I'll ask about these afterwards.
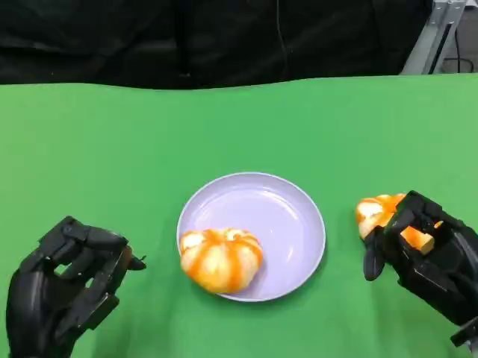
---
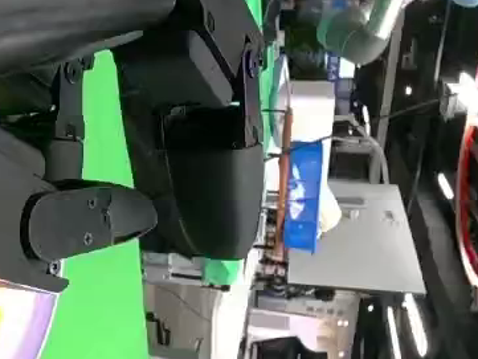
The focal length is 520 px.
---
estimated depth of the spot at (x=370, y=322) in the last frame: 5.84 m
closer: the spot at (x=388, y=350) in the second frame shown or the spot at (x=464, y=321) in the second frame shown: The spot at (x=464, y=321) in the second frame shown
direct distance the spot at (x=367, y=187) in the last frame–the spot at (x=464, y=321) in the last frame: 3.58 m
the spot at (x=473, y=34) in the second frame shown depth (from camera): 5.47 m
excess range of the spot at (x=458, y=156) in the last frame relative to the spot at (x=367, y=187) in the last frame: 3.77 m
